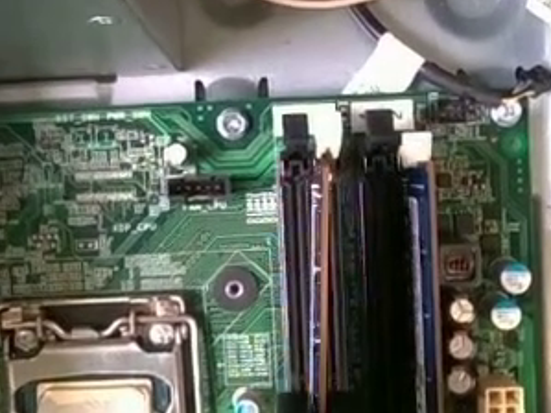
Tell me how far into the scene the surface at (448,161) sits, measured from the camera.
Approx. 8 in.
Distance from the surface at (448,161) to the surface at (56,247)?
Approx. 4 in.
So how far is the surface at (34,87) from the surface at (308,318)?
Approx. 4 in.
